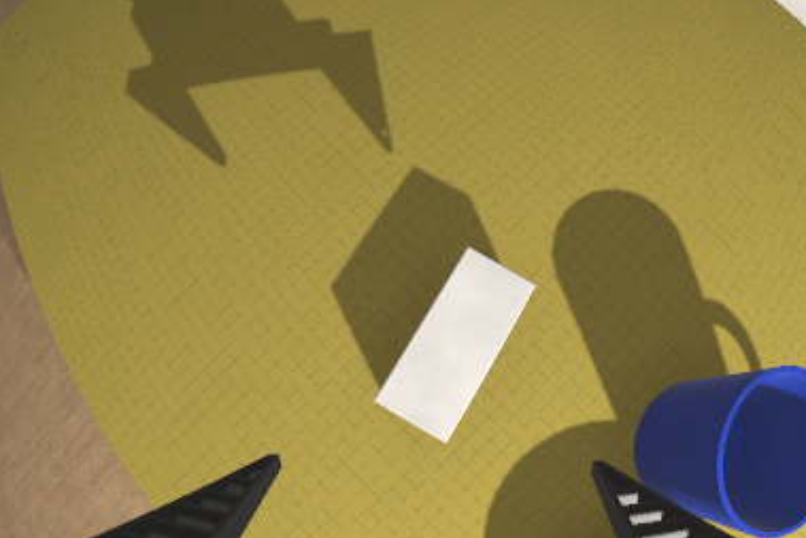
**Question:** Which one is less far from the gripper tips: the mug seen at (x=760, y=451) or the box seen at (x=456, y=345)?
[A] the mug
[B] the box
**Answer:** B

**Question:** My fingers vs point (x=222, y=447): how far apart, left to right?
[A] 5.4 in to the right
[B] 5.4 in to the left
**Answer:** B

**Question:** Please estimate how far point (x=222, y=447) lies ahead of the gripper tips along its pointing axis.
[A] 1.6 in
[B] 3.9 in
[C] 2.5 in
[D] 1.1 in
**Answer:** B

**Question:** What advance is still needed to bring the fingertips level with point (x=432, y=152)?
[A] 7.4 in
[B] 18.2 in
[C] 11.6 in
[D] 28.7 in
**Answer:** A

